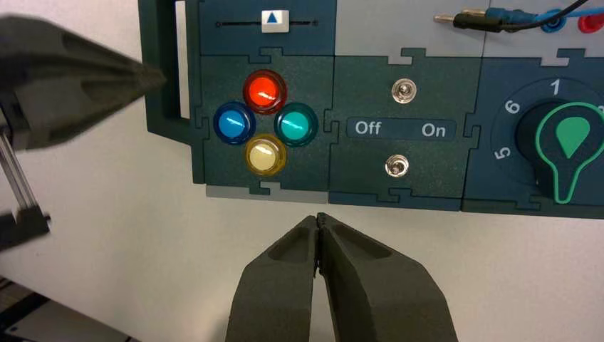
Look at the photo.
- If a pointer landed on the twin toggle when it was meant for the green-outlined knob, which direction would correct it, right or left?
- right
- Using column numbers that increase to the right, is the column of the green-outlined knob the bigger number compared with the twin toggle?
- yes
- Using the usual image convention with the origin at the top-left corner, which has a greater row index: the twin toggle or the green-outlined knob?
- the green-outlined knob
